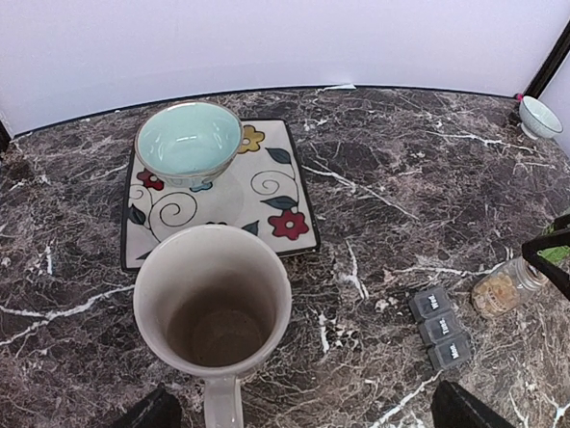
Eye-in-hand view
To head to the pale teal bowl at pixel <189, 142>, should the mug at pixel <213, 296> move down or up in the image?

up

Express, in the camera's frame, the shift needed to bring the flowered tile at pixel <260, 197> to the location of the pale teal bowl at pixel <189, 142>: left/right, up/down, forward/back. [mm]

84 to the left; 65 up; 13 back

Which direction, right or left, takes the gripper closer to the mug?

left

i'm wondering: would 400 millimetres forward take the fingertips past the mug?

Yes.

